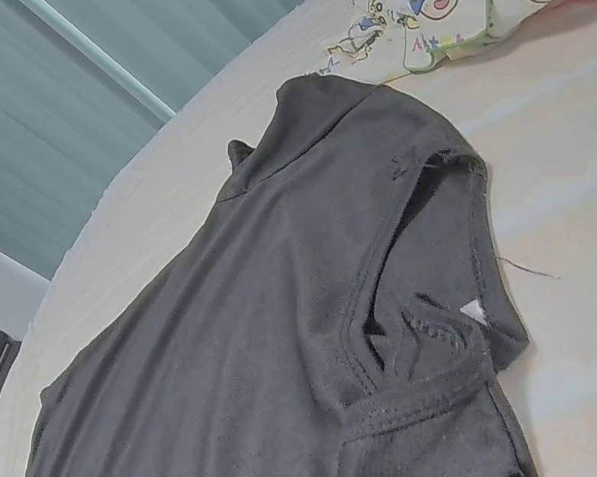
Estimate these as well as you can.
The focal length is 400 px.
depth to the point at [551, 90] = 18.6 cm
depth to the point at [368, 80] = 33.9 cm
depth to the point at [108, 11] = 144.7 cm
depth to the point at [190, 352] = 26.2 cm
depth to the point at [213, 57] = 157.8 cm
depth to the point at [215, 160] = 54.5 cm
